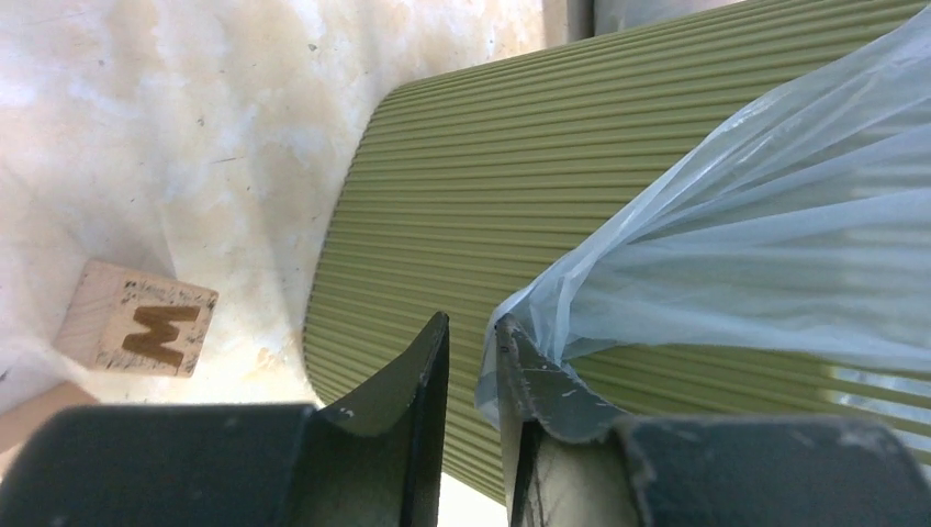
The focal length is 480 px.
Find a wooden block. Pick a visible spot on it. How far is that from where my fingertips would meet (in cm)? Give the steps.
Where the fingertips would meet: pixel (473, 325), depth ≈ 14.9 cm
Wooden block: pixel (137, 318), depth ≈ 14.0 cm
Ahead = object depth - fingertip depth = 14.0 - 14.9 = -0.9 cm
Right of the fingertips ≈ -10.0 cm
Down from the fingertips ≈ -0.3 cm
Distance = √(ahead² + right² + down²) = √((-0.9)² + (-10.0)² + (-0.3)²) = 10.0 cm
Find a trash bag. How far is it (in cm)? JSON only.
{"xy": [764, 253], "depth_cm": 11.3}
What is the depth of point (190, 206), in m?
0.18
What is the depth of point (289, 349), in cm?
21.9
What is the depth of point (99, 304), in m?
0.14
